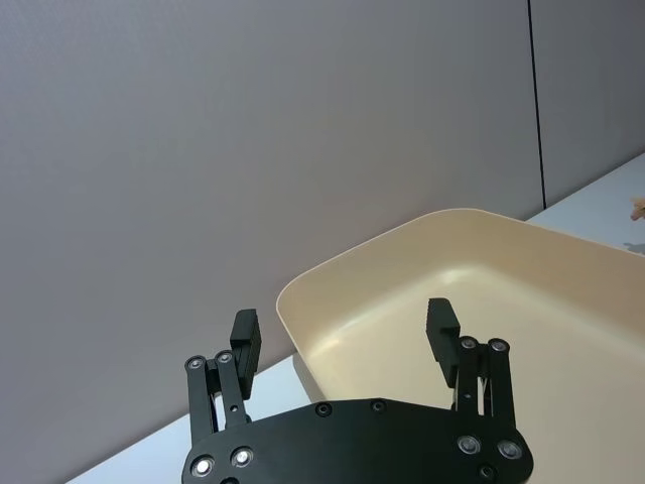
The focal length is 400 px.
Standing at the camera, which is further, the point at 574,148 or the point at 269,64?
the point at 574,148

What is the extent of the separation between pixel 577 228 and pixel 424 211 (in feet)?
0.655

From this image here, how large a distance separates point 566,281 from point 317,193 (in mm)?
241

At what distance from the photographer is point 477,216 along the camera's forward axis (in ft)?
1.396

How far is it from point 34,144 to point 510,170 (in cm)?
50.2

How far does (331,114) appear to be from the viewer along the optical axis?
369 millimetres

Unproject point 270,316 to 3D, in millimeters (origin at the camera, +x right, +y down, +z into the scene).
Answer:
(-51, 73, 400)

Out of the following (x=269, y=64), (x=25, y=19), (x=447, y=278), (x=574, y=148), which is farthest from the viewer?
(x=574, y=148)

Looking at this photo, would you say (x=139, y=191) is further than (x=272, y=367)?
No

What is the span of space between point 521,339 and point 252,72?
1.067 feet

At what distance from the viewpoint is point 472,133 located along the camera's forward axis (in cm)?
46.1

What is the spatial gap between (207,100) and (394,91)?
0.186 meters

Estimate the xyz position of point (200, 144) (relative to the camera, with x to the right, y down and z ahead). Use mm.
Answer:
(-99, -81, 322)

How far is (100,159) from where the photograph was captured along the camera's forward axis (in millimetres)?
292

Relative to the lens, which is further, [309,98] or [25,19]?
[309,98]

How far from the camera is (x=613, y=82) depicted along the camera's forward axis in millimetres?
559

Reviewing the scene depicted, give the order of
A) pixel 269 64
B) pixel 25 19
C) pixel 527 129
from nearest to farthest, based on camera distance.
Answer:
pixel 25 19 < pixel 269 64 < pixel 527 129

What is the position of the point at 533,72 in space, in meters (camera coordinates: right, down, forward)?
(0.260, -0.211, 0.483)

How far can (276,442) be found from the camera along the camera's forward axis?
115 millimetres

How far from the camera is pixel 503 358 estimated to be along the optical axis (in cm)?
14.8

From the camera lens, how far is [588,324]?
1.122 ft

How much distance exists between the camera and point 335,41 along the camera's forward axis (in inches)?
13.80

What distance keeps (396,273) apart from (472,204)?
0.143 meters
